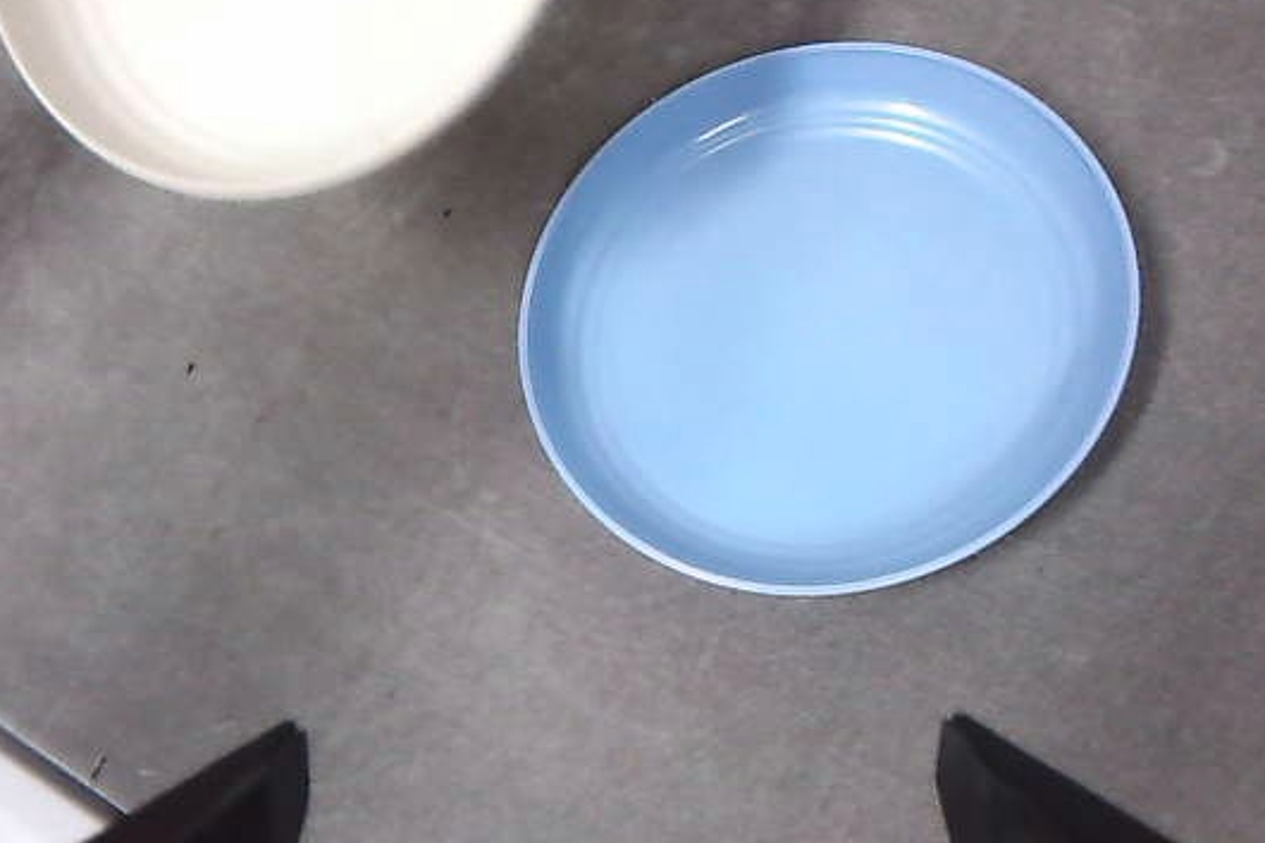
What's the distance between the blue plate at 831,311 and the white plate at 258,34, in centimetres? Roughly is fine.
Roughly 22 centimetres.
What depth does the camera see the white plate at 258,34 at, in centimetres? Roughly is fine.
The depth is 38 centimetres.
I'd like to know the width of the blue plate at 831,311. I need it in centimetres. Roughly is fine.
Maybe 20 centimetres.
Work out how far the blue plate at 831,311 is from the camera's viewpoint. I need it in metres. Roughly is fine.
Around 0.37 metres.
